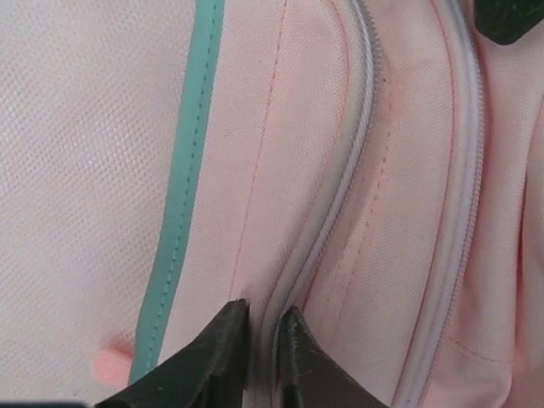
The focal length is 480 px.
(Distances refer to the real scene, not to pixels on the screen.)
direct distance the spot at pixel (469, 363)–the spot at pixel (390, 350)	2.7 cm
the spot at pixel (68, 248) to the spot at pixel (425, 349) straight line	11.5 cm
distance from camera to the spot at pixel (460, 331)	14.4 cm
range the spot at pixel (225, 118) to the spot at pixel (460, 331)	9.7 cm
